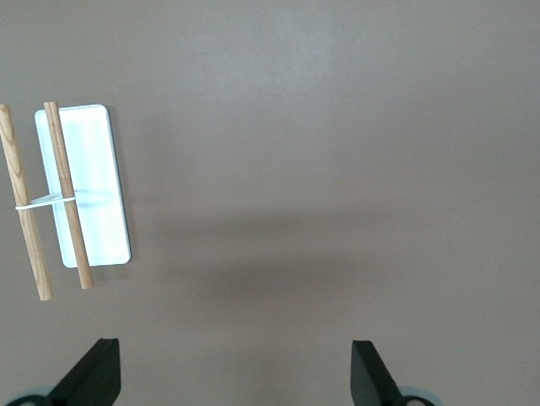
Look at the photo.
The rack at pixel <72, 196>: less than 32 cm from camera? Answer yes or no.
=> No
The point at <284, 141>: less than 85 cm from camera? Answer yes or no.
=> Yes
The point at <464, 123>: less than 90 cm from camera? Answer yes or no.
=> Yes
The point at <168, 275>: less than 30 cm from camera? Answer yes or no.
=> No
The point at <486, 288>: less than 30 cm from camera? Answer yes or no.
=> No
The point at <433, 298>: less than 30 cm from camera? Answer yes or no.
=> No
